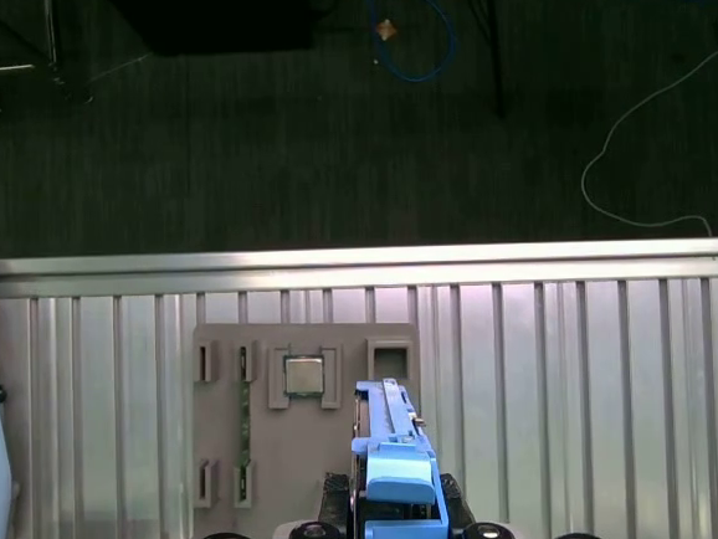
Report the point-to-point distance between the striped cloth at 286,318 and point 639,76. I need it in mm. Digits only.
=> no striped cloth in view
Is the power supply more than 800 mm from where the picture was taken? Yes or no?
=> not visible
